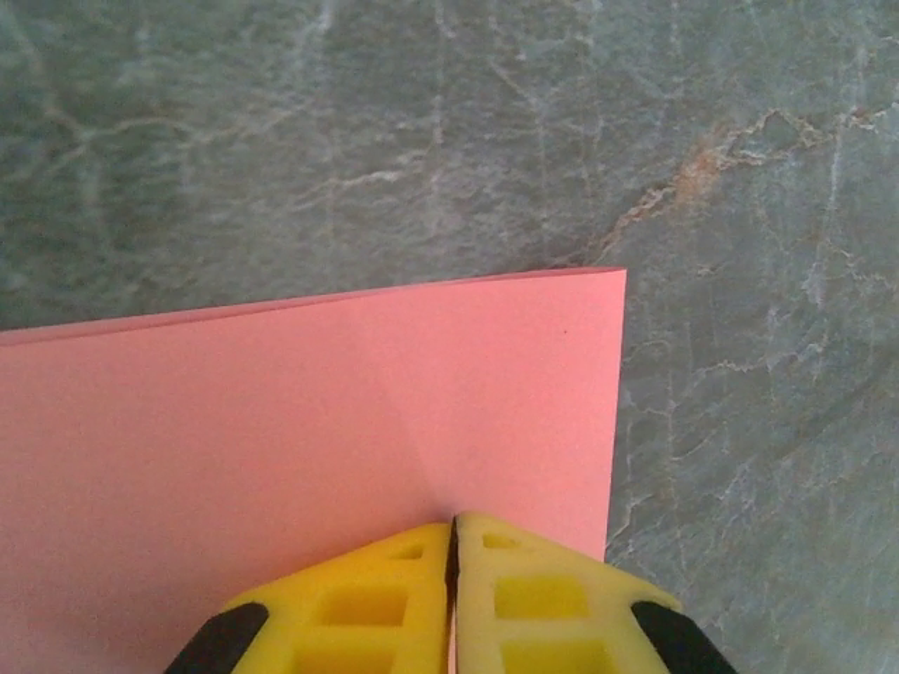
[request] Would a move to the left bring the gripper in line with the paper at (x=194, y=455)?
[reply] Yes
